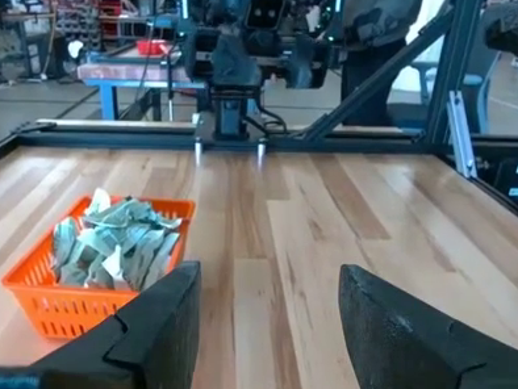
quick one: wrist camera frame, up or down for the fingers to point at the orange bin at <67, 309>
Answer:
down
how far left-right is the orange bin at <67, 309> relative to the hand
Measure in cm.
Answer:
left: 13.0 centimeters
What's the approach distance from the fingertips to the orange bin at <67, 309>? Measure in cm.
Answer:
roughly 15.9 centimeters
